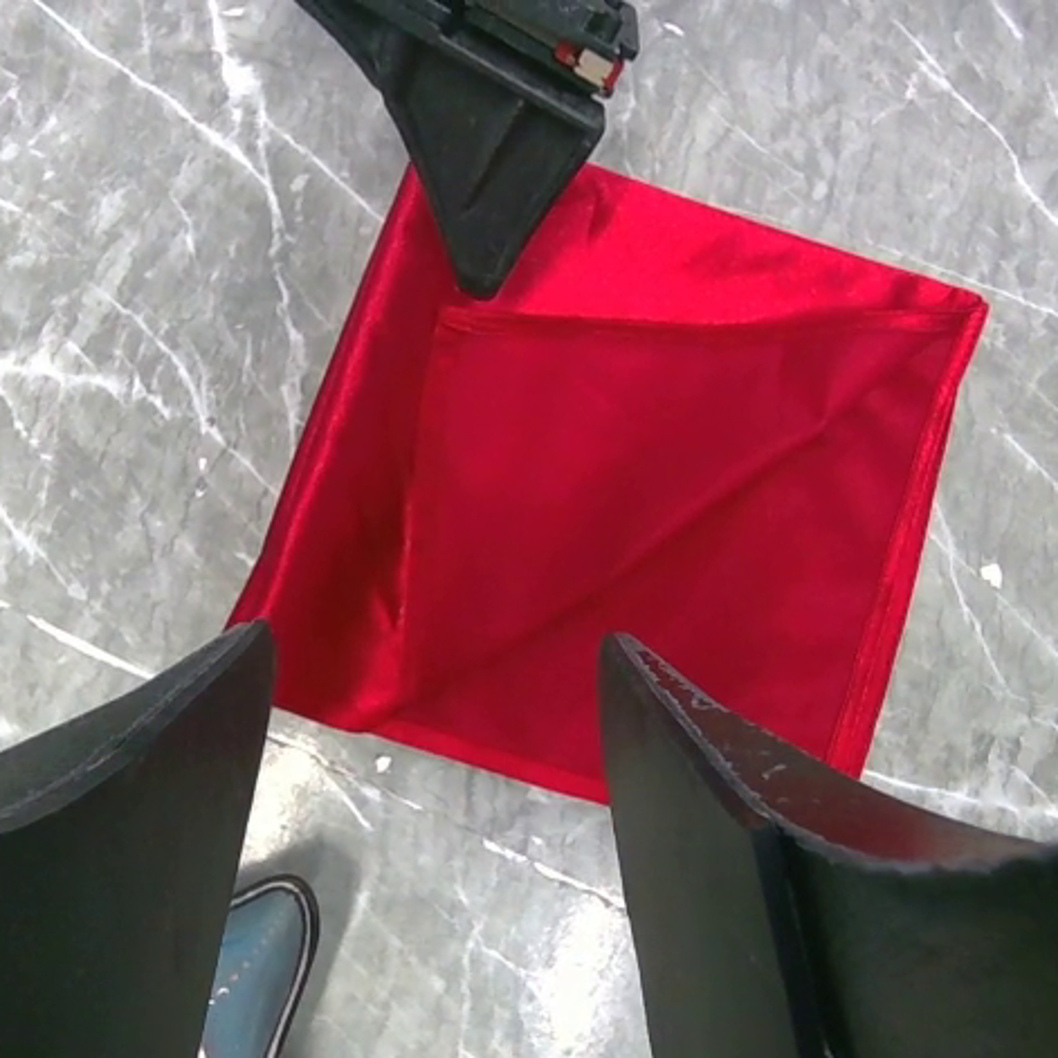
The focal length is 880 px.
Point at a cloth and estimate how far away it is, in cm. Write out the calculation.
Pixel: (672, 443)
Edges: (317, 402), (909, 584)
Span in the image = √((909 − 317)² + (584 − 402)²) = 619 px
Real span ≈ 23.5 cm
Depth = focal length × real span ÷ span in the image = 880 × 23.5 ÷ 619 = 33.4 cm
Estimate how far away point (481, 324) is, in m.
0.34
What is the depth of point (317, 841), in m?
0.31
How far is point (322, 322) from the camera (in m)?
0.34
